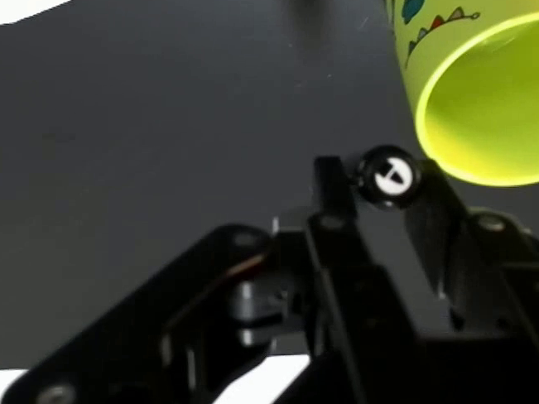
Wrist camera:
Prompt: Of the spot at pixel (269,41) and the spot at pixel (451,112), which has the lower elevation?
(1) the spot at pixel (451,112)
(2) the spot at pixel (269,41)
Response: 2

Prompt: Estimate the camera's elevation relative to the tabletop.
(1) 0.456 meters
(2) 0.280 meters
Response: 2

